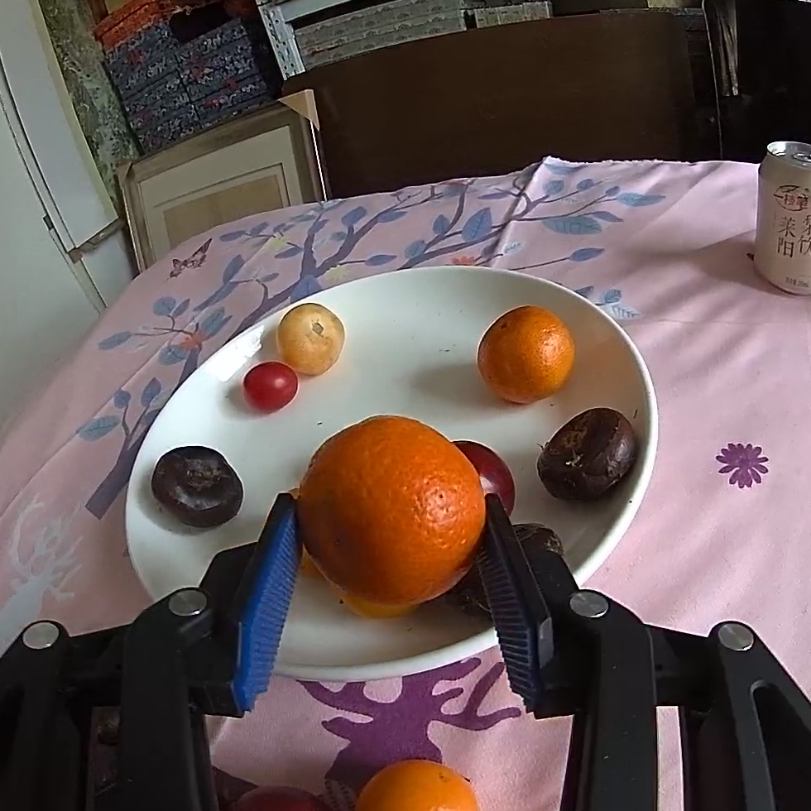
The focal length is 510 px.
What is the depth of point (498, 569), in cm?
9.2
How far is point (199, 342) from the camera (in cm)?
40.4
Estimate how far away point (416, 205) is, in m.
0.474
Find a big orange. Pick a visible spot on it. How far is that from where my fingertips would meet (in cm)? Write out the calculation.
Where the fingertips would meet: at (395, 519), depth ≈ 12.9 cm
Big orange: at (391, 506), depth ≈ 9.8 cm
Ahead = object depth - fingertip depth = 9.8 - 12.9 = -3.1 cm
Right of the fingertips ≈ -0.1 cm
Down from the fingertips ≈ -1.2 cm
Distance = √(ahead² + right² + down²) = √((-3.1)² + (-0.1)² + (-1.2)²) = 3.3 cm
